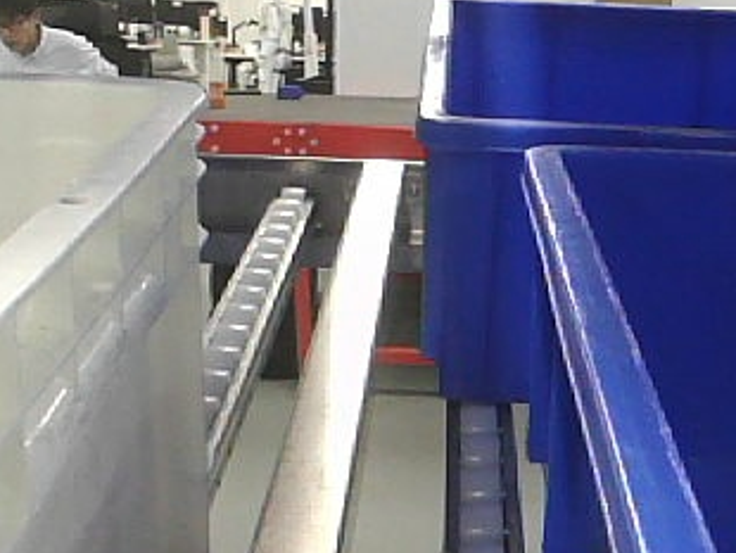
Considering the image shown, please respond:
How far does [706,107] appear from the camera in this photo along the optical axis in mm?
1009

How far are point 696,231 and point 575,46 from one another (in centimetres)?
46.0

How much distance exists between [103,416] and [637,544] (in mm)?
145

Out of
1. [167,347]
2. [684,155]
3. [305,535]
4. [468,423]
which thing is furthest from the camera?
[468,423]

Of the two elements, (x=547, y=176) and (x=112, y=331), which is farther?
(x=547, y=176)

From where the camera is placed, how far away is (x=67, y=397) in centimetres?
27.2

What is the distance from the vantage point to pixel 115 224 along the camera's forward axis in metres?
0.299

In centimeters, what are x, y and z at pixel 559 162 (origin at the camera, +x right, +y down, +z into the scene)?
(9.1, -5.4, 56.0)

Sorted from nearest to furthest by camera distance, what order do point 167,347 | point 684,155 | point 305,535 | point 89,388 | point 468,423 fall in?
point 89,388
point 167,347
point 305,535
point 684,155
point 468,423

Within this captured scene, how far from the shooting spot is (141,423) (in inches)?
13.95

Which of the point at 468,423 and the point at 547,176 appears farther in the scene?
the point at 468,423

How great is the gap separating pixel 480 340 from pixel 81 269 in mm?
419

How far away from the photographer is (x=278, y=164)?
112.0 cm

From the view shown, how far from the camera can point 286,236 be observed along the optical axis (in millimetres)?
1015

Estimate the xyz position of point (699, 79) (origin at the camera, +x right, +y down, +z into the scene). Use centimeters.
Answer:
(28.2, -16.8, 100.4)

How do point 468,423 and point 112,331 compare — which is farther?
point 468,423

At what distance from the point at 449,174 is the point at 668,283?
0.130 metres

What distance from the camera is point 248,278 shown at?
35.61 inches

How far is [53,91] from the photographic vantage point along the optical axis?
0.413 metres

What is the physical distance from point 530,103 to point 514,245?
1.324ft

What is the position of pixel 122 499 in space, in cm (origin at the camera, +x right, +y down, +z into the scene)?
(-7.0, 6.4, 34.1)

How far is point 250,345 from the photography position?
78.7 centimetres

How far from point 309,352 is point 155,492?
0.290 meters
